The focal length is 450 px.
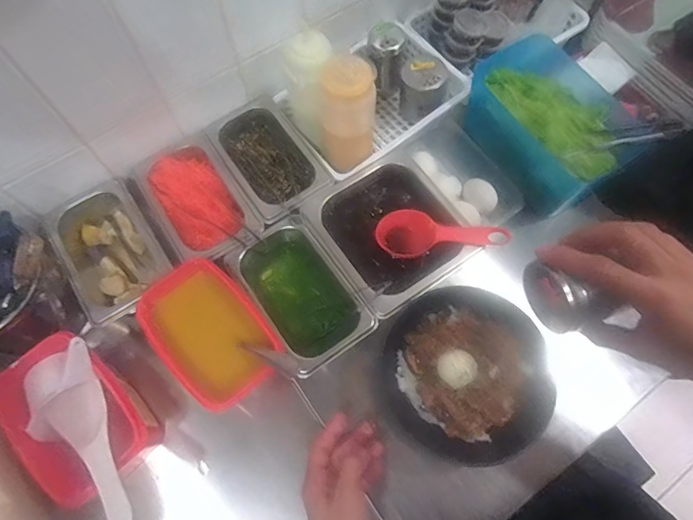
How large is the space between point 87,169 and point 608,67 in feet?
2.438

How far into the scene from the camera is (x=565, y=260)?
0.341 m

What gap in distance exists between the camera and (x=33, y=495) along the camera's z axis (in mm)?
448

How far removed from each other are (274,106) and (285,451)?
1.490 feet

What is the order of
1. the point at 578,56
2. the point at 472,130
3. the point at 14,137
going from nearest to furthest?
the point at 14,137, the point at 472,130, the point at 578,56

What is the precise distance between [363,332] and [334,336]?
40 millimetres

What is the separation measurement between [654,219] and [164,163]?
781mm

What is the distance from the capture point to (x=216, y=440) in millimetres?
550

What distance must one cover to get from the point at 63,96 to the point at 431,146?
1.517 feet

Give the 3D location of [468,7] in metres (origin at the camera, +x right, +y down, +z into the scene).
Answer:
(0.174, -0.361, 0.641)

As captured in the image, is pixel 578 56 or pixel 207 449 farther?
pixel 578 56

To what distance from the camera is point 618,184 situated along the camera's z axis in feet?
2.535

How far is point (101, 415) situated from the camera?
1.525 feet

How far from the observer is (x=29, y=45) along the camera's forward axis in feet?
1.343

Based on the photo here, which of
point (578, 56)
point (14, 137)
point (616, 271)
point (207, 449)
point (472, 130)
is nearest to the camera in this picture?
point (616, 271)

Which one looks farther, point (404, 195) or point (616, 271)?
point (404, 195)

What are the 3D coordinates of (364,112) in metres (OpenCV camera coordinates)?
(0.021, -0.178, 0.542)

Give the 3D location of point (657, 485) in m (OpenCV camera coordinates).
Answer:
(0.860, 0.625, 1.240)

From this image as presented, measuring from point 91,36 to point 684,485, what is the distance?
5.325ft

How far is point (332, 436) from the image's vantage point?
47.7 centimetres

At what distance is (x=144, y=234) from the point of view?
55.4cm

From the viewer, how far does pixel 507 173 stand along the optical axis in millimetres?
598

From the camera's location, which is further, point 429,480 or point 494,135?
point 494,135
